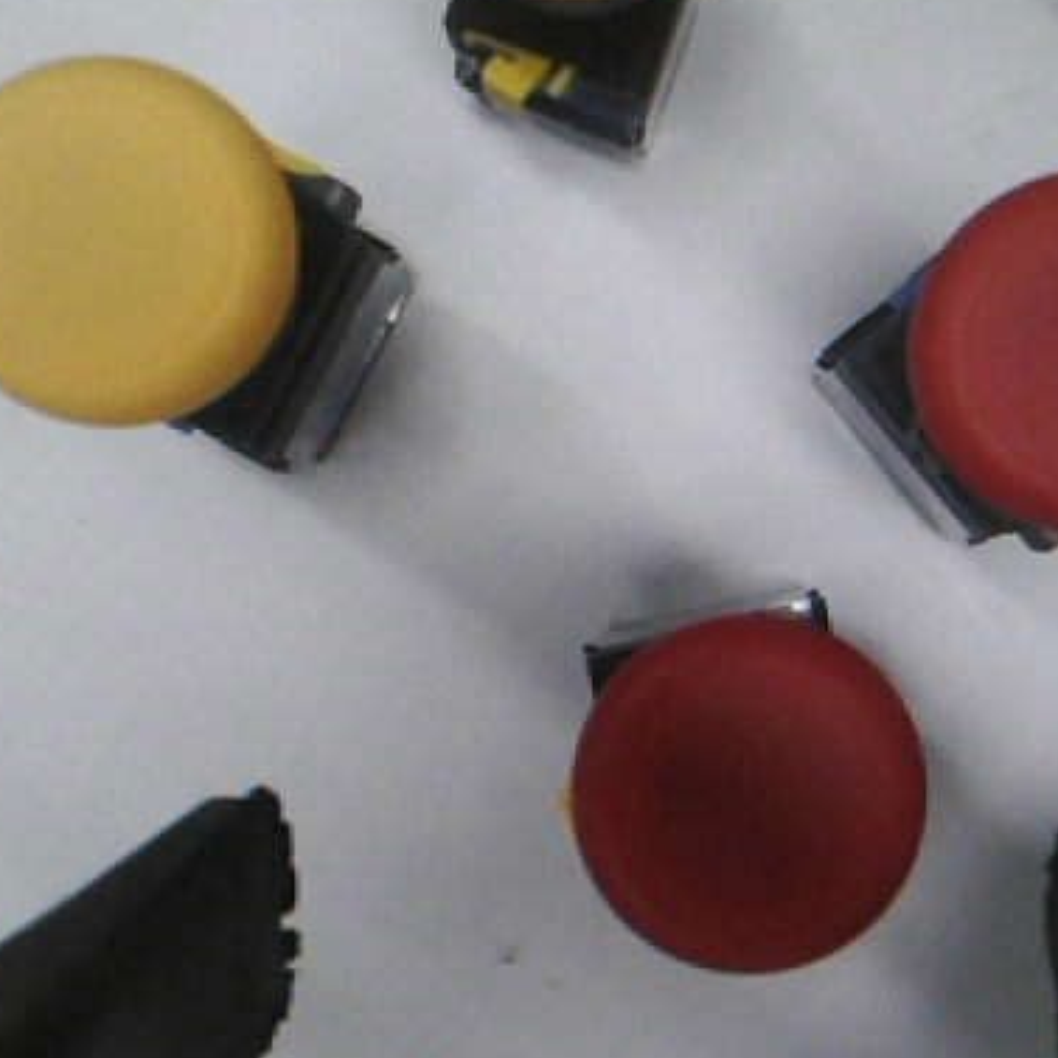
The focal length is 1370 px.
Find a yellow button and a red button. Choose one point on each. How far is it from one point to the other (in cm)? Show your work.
Yellow button: at (105, 211), depth ~ 14.2 cm
Red button: at (747, 778), depth ~ 14.6 cm
Gap in the image plane ~ 8.9 cm
Depth gap = 14.6 - 14.2 = 0.4 cm
Distance = sqrt(gap in the image plane**2 + depth gap**2) = sqrt(8.9**2 + 0.4**2) = 8.9 cm
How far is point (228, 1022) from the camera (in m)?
0.11
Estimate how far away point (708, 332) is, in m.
0.22
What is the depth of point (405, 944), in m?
0.22
